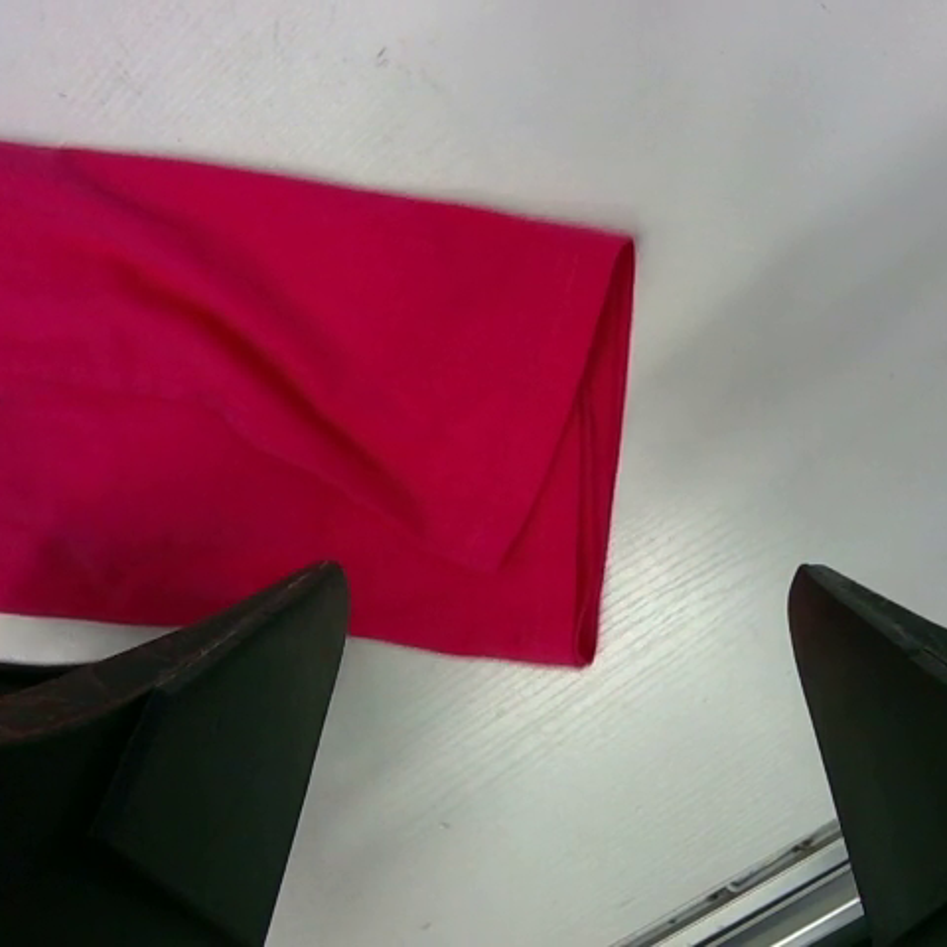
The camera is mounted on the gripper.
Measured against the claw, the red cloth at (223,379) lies left.
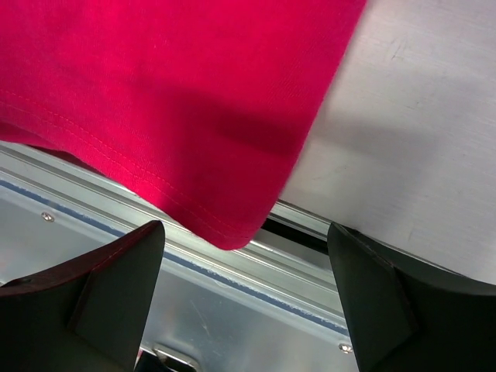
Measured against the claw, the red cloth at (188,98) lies left.
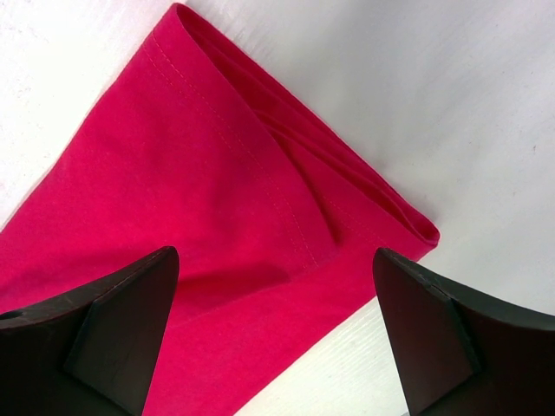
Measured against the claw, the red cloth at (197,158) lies left.
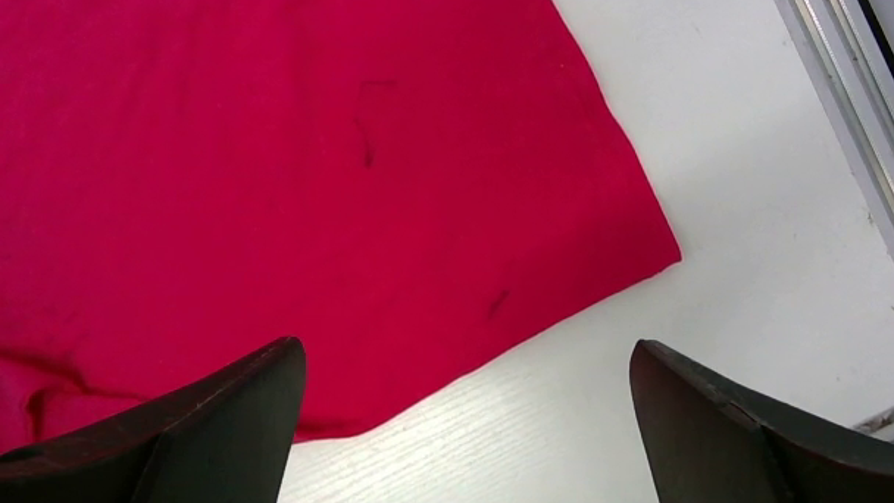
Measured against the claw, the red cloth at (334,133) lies left.
